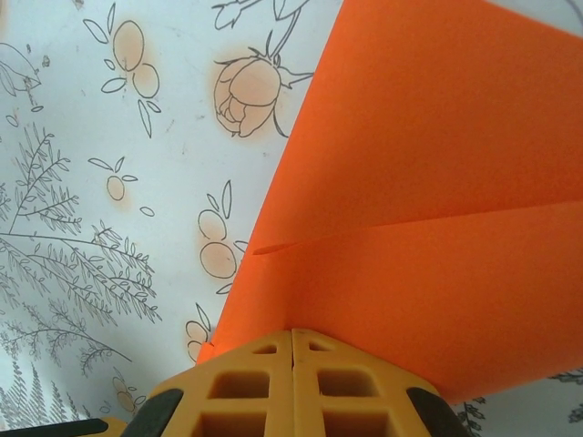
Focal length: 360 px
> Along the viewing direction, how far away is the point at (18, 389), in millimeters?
210
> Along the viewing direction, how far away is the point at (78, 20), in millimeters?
100
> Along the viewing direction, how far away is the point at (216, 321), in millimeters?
107
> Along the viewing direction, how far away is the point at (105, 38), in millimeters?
97
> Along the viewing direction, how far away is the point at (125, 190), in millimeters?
111
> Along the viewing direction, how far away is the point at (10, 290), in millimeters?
176
